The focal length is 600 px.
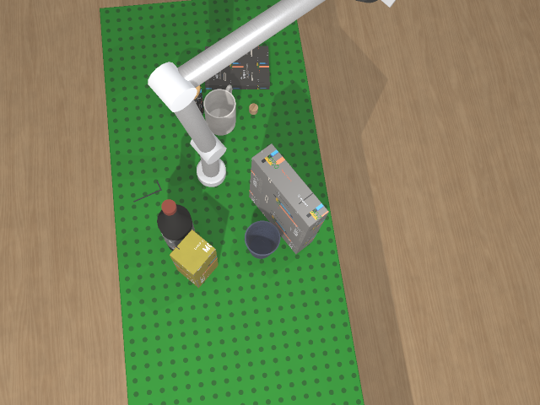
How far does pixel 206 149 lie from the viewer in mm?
1328

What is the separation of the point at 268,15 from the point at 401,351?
4.685 feet

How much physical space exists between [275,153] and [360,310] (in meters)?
1.038

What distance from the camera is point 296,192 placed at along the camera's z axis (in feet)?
4.130

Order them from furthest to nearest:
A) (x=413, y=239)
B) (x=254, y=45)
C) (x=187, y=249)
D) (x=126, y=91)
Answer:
(x=413, y=239)
(x=126, y=91)
(x=187, y=249)
(x=254, y=45)

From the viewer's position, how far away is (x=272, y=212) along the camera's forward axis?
1.442 meters

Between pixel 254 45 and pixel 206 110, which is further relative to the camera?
pixel 206 110

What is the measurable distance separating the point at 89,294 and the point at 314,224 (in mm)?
1147

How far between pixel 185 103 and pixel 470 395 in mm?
1590

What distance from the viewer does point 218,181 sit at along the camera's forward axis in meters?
1.529

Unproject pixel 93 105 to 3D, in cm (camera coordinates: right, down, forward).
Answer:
(-68.3, -37.6, 230.6)

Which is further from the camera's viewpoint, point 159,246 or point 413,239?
point 413,239

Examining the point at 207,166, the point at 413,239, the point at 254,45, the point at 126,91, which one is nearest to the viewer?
the point at 254,45

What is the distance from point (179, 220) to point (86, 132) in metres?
1.147

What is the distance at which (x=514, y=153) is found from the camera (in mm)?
2346

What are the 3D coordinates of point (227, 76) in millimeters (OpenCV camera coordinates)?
(-116, -342, 1620)

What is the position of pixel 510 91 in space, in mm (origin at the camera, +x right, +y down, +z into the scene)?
(978, -450, 2423)

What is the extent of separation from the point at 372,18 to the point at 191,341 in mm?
1635

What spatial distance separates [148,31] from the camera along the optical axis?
167.2 cm

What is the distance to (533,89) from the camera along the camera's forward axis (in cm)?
243.1

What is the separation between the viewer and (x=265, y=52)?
5.403 feet

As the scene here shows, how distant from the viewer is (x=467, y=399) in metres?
2.074
